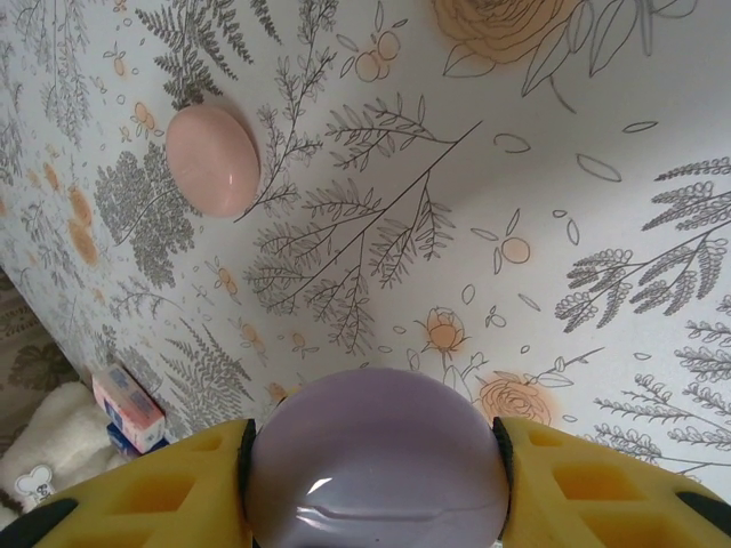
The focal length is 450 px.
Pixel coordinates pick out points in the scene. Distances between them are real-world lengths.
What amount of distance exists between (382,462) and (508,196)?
0.094m

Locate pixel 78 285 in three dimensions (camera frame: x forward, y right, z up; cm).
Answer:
(41.3, -27.2, -1.2)

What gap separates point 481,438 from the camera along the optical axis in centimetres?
7.9

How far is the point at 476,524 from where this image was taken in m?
0.077

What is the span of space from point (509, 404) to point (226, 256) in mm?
162

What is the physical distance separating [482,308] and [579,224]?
0.152ft

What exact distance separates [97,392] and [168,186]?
27.4 centimetres

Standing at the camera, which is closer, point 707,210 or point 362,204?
point 707,210

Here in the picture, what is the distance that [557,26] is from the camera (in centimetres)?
11.1

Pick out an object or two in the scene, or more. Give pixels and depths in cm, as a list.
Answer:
- purple case (377,474): 7.3 cm

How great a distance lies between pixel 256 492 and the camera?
0.252 feet

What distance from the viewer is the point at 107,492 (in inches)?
2.64

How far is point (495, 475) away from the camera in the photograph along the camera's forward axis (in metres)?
0.078

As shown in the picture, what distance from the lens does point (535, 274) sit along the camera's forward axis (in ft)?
0.469

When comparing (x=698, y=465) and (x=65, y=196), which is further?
(x=65, y=196)

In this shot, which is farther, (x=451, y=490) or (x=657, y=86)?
(x=657, y=86)

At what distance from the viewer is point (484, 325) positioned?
163mm

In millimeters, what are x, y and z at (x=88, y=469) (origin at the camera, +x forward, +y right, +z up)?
(484, -308, -216)
